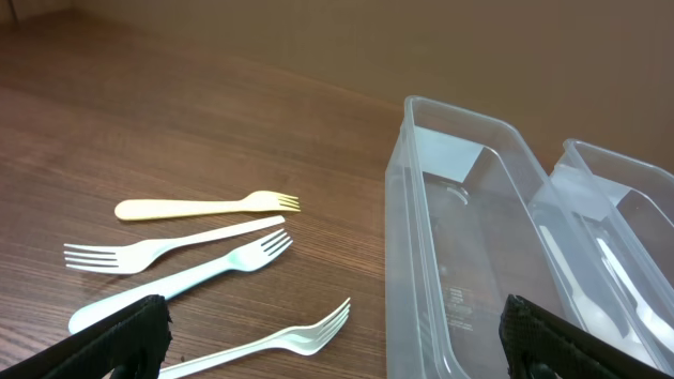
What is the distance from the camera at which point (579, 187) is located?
434 millimetres

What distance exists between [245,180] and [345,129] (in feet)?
0.62

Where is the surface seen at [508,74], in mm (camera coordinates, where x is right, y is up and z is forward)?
(273, 183, 549)

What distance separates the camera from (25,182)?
0.961 ft

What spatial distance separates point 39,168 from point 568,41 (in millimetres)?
671

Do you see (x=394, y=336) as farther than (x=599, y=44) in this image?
No

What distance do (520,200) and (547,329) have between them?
1.036 ft

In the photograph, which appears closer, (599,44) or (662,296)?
(662,296)

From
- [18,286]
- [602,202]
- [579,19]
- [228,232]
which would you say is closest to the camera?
[18,286]

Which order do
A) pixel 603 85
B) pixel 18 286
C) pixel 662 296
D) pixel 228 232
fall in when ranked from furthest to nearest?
pixel 603 85 > pixel 662 296 > pixel 228 232 > pixel 18 286

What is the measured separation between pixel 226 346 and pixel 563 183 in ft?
1.40

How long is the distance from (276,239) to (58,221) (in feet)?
0.57

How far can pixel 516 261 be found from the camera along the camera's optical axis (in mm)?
360

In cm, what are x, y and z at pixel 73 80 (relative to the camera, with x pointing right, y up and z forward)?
(-32.9, 13.5, 42.7)

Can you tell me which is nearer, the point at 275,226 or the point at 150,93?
the point at 275,226

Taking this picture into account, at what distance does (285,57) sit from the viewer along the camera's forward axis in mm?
596

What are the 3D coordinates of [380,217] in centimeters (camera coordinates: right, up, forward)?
(4.6, -3.0, 37.2)

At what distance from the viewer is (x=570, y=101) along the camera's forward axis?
1.828 ft

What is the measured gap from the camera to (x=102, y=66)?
471 millimetres

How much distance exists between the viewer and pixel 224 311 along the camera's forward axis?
250 millimetres

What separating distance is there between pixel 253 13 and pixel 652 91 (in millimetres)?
637

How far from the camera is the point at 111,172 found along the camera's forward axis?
326 mm

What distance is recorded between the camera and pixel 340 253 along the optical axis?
0.32 metres
